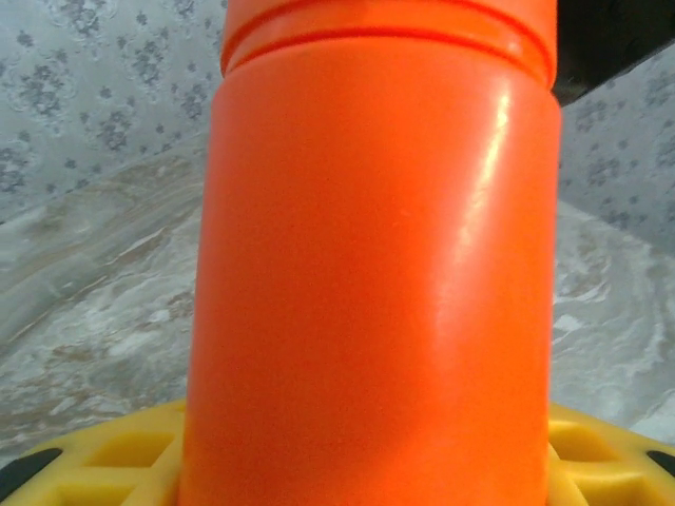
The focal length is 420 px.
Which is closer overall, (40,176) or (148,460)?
(148,460)

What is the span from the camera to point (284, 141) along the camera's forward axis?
50 mm

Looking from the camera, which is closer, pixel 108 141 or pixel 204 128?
pixel 108 141

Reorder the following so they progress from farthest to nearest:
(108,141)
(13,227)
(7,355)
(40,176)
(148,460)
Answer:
(108,141), (40,176), (13,227), (7,355), (148,460)

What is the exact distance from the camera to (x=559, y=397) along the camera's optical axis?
0.371 meters

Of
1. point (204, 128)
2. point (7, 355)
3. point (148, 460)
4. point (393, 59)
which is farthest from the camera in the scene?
point (204, 128)

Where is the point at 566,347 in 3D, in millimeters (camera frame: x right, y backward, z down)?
(225, -411, 94)

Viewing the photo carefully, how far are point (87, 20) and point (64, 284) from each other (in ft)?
0.825

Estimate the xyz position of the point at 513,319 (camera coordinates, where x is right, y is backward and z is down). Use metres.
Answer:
(0.021, -0.052, 0.008)

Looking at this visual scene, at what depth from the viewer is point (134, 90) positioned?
468mm

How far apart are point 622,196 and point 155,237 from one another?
0.642 m

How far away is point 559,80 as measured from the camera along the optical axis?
0.507ft

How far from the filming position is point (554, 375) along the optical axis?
38.7cm

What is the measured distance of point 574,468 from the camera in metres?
0.058

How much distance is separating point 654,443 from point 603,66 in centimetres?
13.8

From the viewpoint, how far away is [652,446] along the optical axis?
0.062 m

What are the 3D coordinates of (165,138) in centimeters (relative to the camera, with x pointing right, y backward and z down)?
(-23.2, -53.7, -15.0)

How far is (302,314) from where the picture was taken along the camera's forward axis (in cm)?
4.9

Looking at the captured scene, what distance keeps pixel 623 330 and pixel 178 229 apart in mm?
487

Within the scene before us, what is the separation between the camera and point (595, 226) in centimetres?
56.8

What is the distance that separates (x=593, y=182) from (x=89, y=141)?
68.5cm

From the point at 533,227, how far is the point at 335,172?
0.088 feet
